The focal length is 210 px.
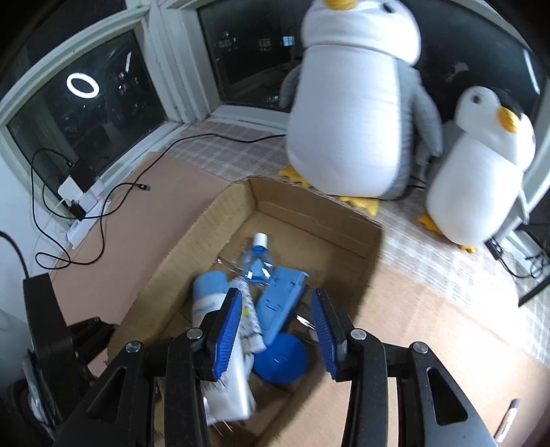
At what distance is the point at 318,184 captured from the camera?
0.870 ft

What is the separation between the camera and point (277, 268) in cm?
21.6

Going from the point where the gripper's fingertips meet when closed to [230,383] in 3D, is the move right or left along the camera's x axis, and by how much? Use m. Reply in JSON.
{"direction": "left", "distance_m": 0.037}

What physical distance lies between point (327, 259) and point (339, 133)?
0.138 meters

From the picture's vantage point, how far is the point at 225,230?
0.245m

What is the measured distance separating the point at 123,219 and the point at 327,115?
37.4 centimetres

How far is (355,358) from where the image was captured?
67mm

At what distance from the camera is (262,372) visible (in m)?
0.166

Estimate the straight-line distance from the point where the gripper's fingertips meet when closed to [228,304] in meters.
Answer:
0.039

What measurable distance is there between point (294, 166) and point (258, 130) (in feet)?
0.591

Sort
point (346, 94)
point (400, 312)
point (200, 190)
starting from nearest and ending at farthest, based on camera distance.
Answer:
point (346, 94)
point (400, 312)
point (200, 190)

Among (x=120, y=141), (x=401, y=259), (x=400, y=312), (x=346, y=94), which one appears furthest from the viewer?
(x=120, y=141)

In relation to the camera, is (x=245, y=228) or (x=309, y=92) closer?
(x=309, y=92)

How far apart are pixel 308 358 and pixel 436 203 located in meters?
0.231

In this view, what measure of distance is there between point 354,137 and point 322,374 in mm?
217

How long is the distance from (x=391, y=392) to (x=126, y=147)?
68.7 centimetres

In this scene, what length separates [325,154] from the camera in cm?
22.4

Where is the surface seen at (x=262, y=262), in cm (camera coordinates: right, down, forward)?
(-1.5, 2.4, 22.2)

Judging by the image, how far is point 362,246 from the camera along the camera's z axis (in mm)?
211

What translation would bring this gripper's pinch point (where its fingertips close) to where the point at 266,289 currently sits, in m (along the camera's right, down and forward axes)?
(-0.011, 0.014, 0.079)

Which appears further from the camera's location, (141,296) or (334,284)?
(334,284)

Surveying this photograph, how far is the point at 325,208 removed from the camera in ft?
0.687

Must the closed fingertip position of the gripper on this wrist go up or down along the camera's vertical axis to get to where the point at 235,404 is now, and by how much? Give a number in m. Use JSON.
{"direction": "down", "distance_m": 0.090}

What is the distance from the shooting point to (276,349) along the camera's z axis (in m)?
0.173

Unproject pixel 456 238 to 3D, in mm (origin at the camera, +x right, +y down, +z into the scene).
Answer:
(235, -1, 203)

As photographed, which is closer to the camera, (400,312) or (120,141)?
(400,312)

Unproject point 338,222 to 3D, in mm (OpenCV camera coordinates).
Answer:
(64, -17, 212)
